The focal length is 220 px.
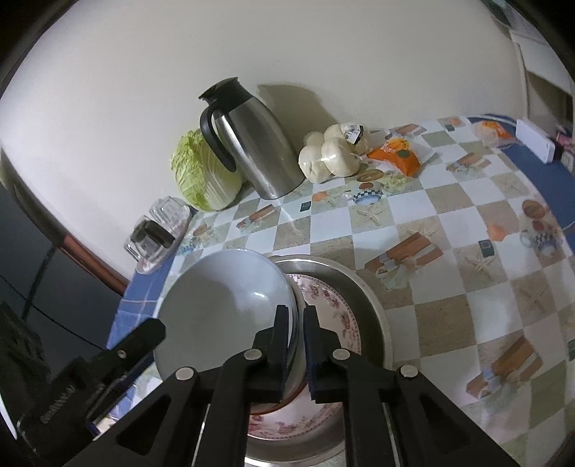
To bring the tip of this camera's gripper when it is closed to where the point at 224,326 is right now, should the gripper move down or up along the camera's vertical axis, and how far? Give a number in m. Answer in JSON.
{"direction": "down", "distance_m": 0.024}

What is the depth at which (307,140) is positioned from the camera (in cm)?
42.3

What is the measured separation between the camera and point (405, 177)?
1.086 ft

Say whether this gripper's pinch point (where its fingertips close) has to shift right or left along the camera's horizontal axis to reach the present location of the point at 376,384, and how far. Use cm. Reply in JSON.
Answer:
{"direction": "right", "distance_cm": 2.8}

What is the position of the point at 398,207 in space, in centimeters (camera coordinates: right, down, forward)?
(16.3, -7.0, 30.4)

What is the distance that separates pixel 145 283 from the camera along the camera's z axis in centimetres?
54.3

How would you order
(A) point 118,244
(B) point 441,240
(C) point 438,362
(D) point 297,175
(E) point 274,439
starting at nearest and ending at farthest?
(E) point 274,439
(C) point 438,362
(B) point 441,240
(D) point 297,175
(A) point 118,244

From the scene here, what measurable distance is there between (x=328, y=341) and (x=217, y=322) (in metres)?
0.12

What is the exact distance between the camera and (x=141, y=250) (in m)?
0.55

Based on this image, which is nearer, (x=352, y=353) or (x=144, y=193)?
(x=352, y=353)

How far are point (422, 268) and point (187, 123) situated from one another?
61.4cm

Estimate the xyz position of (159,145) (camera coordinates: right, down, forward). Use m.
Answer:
(-0.394, -0.323, 0.515)

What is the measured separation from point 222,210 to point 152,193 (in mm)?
352

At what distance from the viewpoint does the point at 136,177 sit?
60.8 cm

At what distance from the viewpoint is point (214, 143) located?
32.8cm

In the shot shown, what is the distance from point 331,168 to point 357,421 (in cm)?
39.7

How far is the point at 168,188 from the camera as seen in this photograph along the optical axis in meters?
0.65

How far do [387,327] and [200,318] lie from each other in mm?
156

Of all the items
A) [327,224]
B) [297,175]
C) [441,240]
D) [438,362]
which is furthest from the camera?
[297,175]

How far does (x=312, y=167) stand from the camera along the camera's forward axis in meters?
0.39

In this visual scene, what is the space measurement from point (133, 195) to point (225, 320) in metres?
0.80

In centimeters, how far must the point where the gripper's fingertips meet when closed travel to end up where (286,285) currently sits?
1.8

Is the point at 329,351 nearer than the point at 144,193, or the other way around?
the point at 329,351

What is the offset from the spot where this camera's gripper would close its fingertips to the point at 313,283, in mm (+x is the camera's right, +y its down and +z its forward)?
(22, -5, 100)

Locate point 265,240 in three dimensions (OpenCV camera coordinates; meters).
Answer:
(-0.046, -0.023, 0.395)

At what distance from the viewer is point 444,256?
22.6cm
